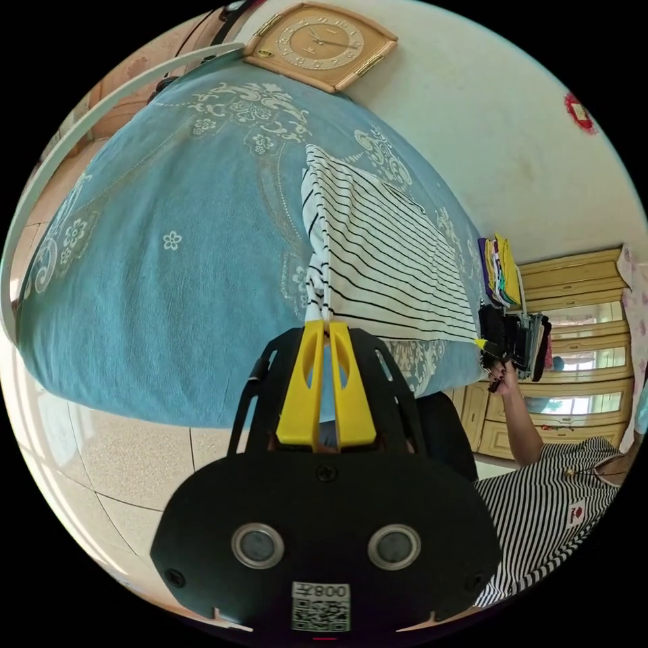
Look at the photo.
Checking: how far is point (x=474, y=347) from my camera right now (inches)? Roughly is fine.
27 inches
How far away does point (x=298, y=238) sit from the point where this was shot (inches)? Roughly is fine.
11 inches
Guess how far point (x=258, y=208) is from the lens. I need it in inches. Roughly is fine.
9 inches
Out of point (x=434, y=186) and point (x=224, y=276), which is closer in?
Point (x=224, y=276)
Please verify whether the lens is less than 5.1 inches from point (x=234, y=236). Reply YES or NO.
NO
If you stretched a string from point (x=437, y=379) straight to point (x=234, y=236), how long would it be (inches)? Roughly is fine.
22 inches
I'd like the distance from the camera to point (x=437, y=379). I need it in inches. Roughly is fine.
18 inches
